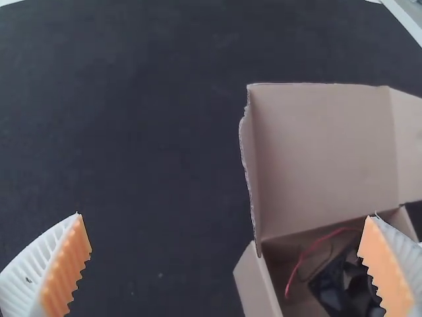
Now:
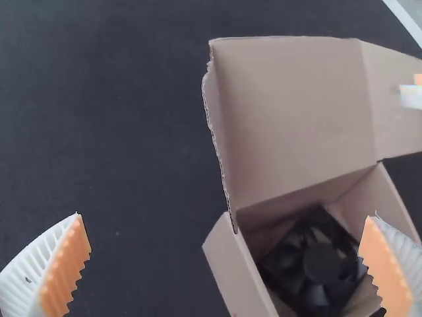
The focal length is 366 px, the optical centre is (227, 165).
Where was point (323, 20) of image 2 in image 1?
[358, 55]
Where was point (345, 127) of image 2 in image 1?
[371, 172]
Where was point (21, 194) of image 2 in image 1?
hidden
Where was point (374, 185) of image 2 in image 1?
[395, 226]
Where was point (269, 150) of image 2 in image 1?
[299, 195]
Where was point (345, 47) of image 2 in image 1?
[375, 95]
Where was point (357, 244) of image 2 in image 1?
hidden
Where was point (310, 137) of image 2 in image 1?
[338, 183]
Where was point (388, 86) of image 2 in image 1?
[414, 133]
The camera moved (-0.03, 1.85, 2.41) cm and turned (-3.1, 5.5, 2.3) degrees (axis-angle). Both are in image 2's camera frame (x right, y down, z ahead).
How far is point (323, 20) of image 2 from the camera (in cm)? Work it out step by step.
Match in image 1: (358, 55)
Lens distortion: too large to triangulate
Estimated depth: about 61.8 cm
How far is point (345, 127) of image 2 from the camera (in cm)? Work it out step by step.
Match in image 1: (371, 172)
Lens distortion: too large to triangulate
Estimated depth: about 30.9 cm
